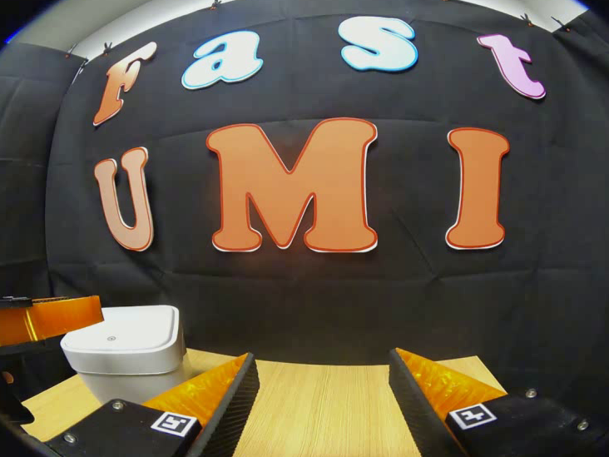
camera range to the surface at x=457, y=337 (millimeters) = 558
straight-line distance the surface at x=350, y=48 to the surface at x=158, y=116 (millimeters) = 474
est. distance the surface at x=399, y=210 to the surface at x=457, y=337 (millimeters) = 408
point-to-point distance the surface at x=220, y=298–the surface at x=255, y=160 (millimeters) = 363
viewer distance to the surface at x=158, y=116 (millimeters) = 537
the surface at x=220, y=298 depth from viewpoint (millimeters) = 597
